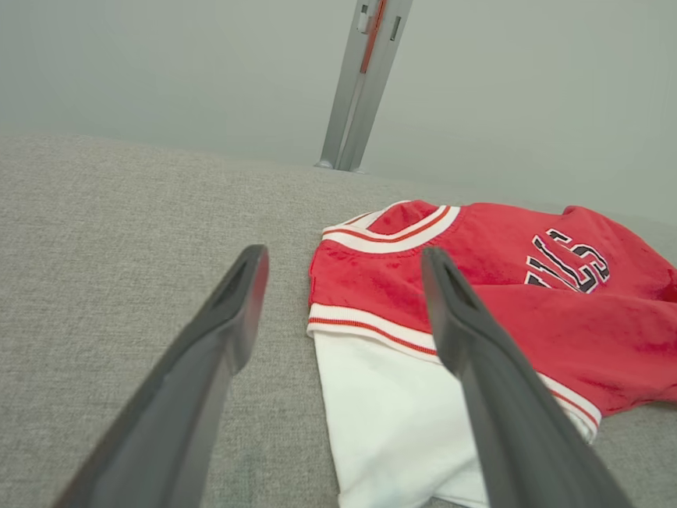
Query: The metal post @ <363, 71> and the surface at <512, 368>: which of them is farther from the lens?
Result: The metal post @ <363, 71> is the farther one.
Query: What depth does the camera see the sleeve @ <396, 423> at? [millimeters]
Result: 181 millimeters from the camera.
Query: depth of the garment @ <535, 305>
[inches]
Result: About 9.3 inches from the camera.
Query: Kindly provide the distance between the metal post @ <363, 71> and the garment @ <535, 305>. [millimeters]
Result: It comes to 520 millimeters.
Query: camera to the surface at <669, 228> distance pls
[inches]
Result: The camera is 21.7 inches from the surface at <669, 228>.
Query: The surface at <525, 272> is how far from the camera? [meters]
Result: 0.269 meters from the camera.
